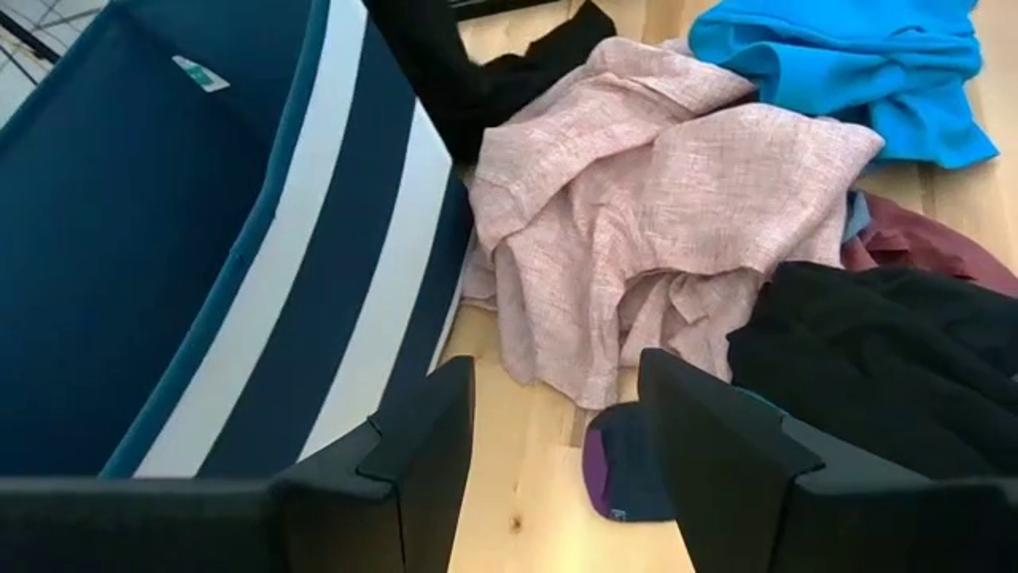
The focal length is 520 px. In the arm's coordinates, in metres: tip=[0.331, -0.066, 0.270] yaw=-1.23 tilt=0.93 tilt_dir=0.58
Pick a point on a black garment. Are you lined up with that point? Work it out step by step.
Black garment: pixel (891, 358)
Where the gripper would land if lowered vertically: (659, 528)
Gap right in the picture ~ 0.130 m
Gap up in the picture ~ 0.062 m
Picture right, in the arm's axes = (cos(yaw), sin(yaw)) = (cos(-1.23), sin(-1.23)) = (0.334, -0.942)
Picture up, in the arm's axes = (-sin(yaw), cos(yaw)) = (0.942, 0.334)
Move = gap right * picture right + gap up * picture up = 0.130 * (0.334, -0.942) + 0.062 * (0.942, 0.334) = (0.102, -0.102) m
New position = tip + move = (0.331, -0.066) + (0.102, -0.102) = (0.433, -0.168) m
Length of the move = sqrt(0.102**2 + (-0.102)**2) = 0.144 m
Lined up (within 0.02 m)? 0.144 >= 0.02, so no
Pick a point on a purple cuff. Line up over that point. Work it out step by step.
Purple cuff: pixel (595, 463)
Where the gripper would land if lowered vertically: (659, 528)
Gap right in the picture ~ -0.037 m
Gap up in the picture ~ 0.043 m
Picture right, in the arm's axes = (cos(yaw), sin(yaw)) = (cos(-1.23), sin(-1.23)) = (0.334, -0.942)
Picture up, in the arm's axes = (-sin(yaw), cos(yaw)) = (0.942, 0.334)
Move = gap right * picture right + gap up * picture up = -0.037 * (0.334, -0.942) + 0.043 * (0.942, 0.334) = (0.028, 0.049) m
New position = tip + move = (0.331, -0.066) + (0.028, 0.049) = (0.359, -0.017) m
Length of the move = sqrt(0.028**2 + 0.049**2) = 0.056 m
Already lined up (within 0.02 m)? 0.056 >= 0.02, so no
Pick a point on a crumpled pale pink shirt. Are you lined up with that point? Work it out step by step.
Crumpled pale pink shirt: pixel (668, 209)
Where the gripper would land if lowered vertically: (659, 528)
Gap right in the picture ~ 0.041 m
Gap up in the picture ~ 0.196 m
Picture right, in the arm's axes = (cos(yaw), sin(yaw)) = (cos(-1.23), sin(-1.23)) = (0.334, -0.942)
Picture up, in the arm's axes = (-sin(yaw), cos(yaw)) = (0.942, 0.334)
Move = gap right * picture right + gap up * picture up = 0.041 * (0.334, -0.942) + 0.196 * (0.942, 0.334) = (0.198, 0.027) m
New position = tip + move = (0.331, -0.066) + (0.198, 0.027) = (0.529, -0.039) m
Length of the move = sqrt(0.198**2 + 0.027**2) = 0.200 m
Lined up (within 0.02 m)? 0.200 >= 0.02, so no
